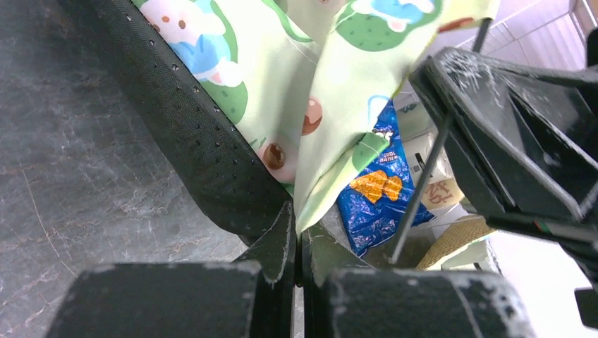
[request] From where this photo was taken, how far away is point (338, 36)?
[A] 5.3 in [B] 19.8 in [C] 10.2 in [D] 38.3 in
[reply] A
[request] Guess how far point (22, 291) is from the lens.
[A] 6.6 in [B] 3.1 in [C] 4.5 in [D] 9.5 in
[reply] D
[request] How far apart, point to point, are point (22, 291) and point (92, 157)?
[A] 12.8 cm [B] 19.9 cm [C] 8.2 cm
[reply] A
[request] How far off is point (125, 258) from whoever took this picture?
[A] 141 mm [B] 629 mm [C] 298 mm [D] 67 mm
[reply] C
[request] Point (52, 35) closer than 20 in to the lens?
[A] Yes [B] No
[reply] A
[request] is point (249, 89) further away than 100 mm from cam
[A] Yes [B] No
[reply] A
